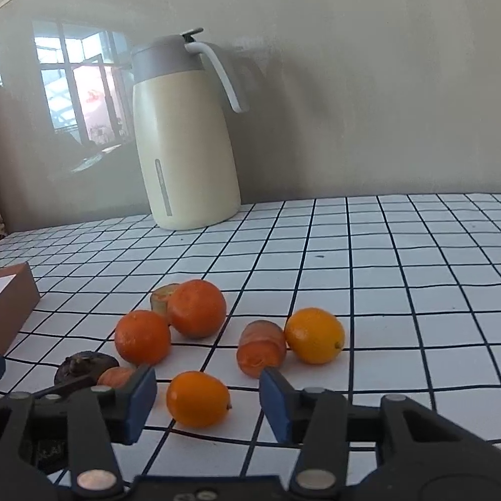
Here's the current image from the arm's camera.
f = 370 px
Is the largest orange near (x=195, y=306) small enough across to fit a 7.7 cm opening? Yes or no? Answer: yes
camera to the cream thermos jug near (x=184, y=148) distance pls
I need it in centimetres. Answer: 46.0 cm from the camera.
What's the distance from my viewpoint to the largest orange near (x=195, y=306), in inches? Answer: Somewhere near 10.1 in.
